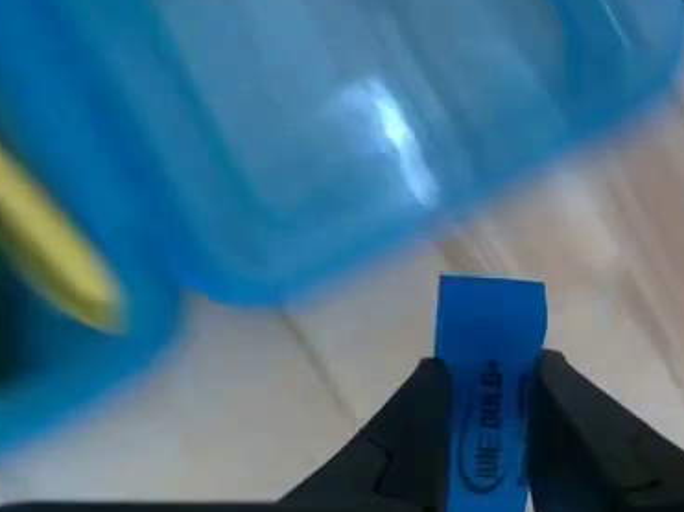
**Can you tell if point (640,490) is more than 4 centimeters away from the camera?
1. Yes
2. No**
1

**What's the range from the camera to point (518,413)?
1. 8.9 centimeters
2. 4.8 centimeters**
1

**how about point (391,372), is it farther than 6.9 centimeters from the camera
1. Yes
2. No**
1

